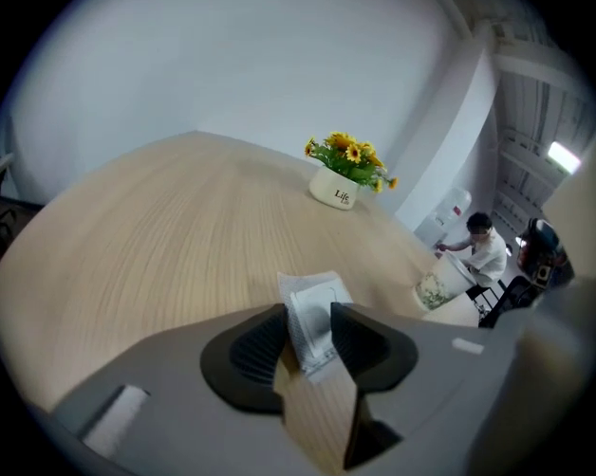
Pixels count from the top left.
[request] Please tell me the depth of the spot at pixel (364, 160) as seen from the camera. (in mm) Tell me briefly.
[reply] Approximately 267 mm.
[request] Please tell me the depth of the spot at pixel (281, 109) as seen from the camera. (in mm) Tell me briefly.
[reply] Approximately 537 mm.
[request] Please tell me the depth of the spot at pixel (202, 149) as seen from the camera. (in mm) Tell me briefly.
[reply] Approximately 326 mm.
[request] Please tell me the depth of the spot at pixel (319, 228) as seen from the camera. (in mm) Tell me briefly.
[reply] Approximately 229 mm.
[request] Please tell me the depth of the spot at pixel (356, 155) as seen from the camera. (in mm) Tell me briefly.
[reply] Approximately 240 mm.
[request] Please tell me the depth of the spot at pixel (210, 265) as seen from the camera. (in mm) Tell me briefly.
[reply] Approximately 113 mm.
